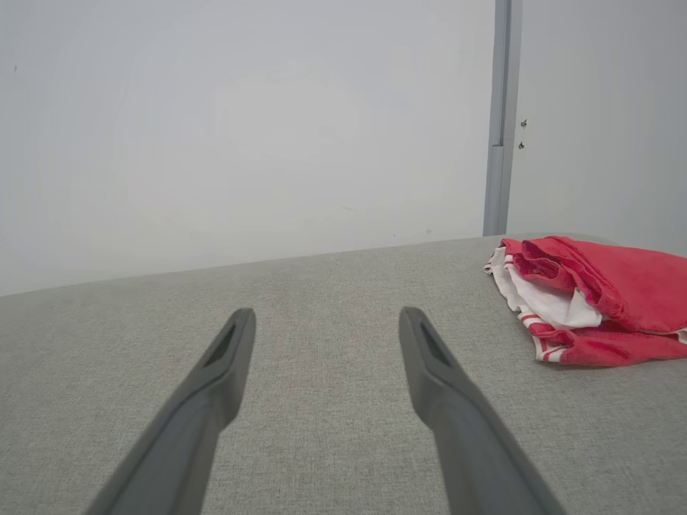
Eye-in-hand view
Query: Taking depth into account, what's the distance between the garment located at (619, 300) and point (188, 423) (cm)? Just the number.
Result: 29.8
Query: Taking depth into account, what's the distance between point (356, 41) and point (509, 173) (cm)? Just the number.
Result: 36.0
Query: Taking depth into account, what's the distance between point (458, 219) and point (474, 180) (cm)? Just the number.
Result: 7.6
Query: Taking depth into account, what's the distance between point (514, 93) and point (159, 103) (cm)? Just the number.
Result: 59.9
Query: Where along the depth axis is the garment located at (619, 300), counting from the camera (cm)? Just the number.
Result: 26.0
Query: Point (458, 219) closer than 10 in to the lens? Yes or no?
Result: no
